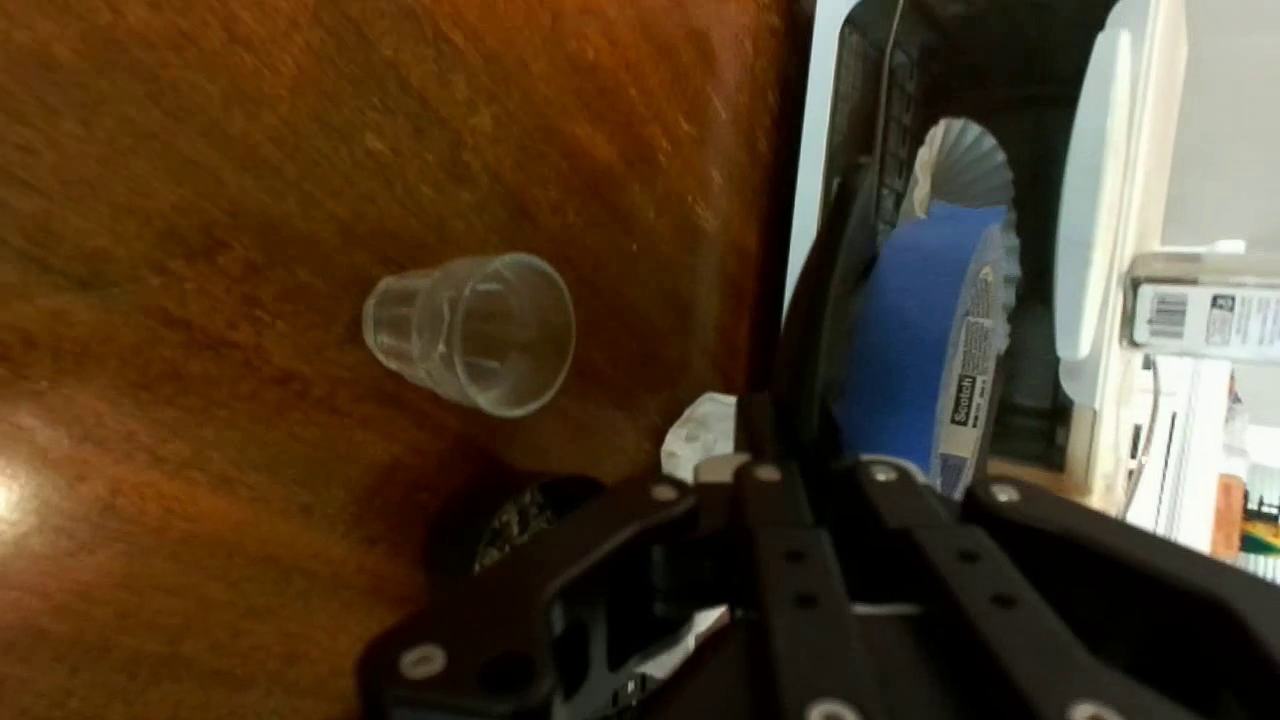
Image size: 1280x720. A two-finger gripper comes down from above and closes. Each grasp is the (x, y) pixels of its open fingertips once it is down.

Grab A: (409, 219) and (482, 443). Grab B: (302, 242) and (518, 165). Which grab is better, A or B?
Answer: A

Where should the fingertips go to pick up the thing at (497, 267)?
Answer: [[455, 434], [480, 220]]

